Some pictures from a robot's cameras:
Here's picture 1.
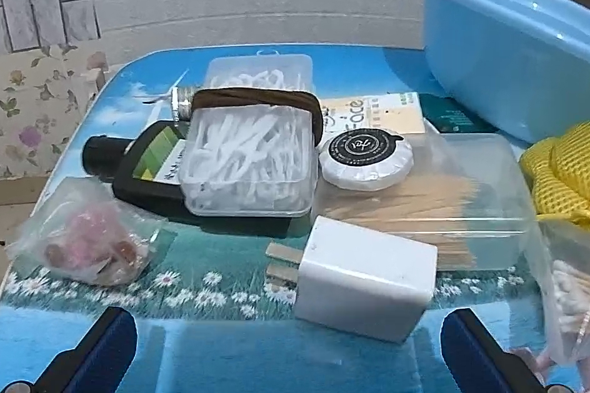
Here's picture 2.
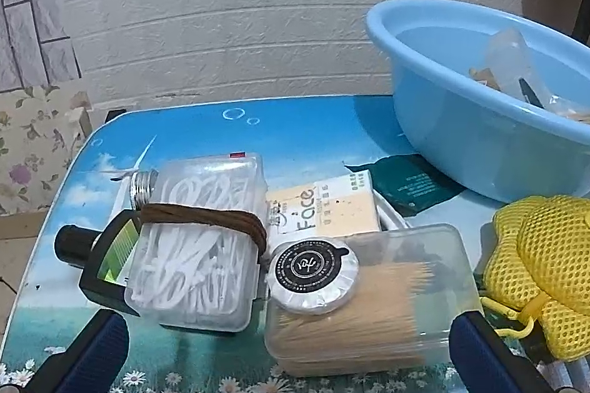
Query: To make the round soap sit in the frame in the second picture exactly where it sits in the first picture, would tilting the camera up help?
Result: no
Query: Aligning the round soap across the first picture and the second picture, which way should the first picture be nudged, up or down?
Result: down
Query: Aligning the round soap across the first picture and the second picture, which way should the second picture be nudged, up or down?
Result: up
